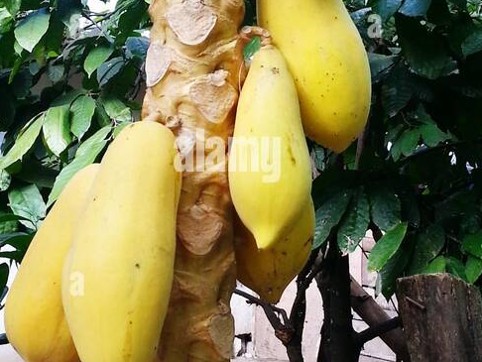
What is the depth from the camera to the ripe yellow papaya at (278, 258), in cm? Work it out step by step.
Opposite edges: (312, 201), (265, 302)
Real size parallel to the image plane ≈ 12.6 cm
Size in the image = √((312 − 265)² + (302 − 201)²) = 111 px
Focal length ≈ 940 px
Distance from the camera = focal length × real size ÷ size in the image = 940 × 12.6 ÷ 111 = 106.7 cm
